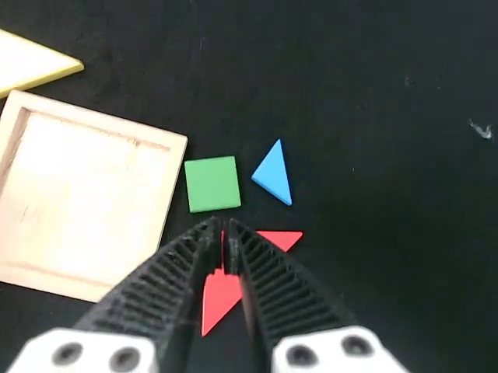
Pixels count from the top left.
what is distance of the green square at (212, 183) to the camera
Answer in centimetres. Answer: 24.3 cm
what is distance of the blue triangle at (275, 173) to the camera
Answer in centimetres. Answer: 25.0 cm
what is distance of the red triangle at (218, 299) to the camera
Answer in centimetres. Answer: 23.6 cm
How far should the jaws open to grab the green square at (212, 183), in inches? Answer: 1.4 in
